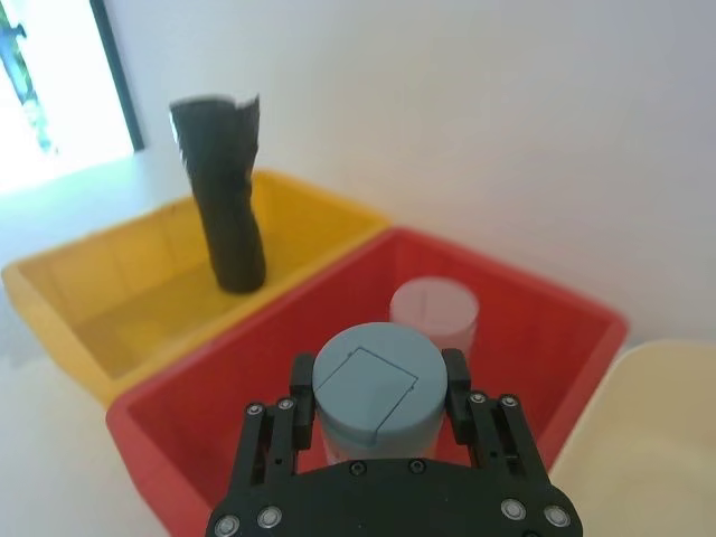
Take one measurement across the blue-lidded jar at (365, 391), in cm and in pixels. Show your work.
Physical size ≈ 4.5 cm
Edge pixels: (315, 394), (447, 387)
Size in the image = √((447 - 315)² + (394 - 387)²) = 132 px
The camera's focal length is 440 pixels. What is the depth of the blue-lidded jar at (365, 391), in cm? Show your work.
Distance from the camera = focal length × physical size / size in the image = 440 × 4.5 / 132 = 15.0 cm
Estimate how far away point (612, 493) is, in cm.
24.4
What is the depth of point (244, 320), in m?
0.266
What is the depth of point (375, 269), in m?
0.342
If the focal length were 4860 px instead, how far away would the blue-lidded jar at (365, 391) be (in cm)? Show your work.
Distance from the camera = focal length × physical size / size in the image = 4860 × 4.5 / 132 = 165.7 cm
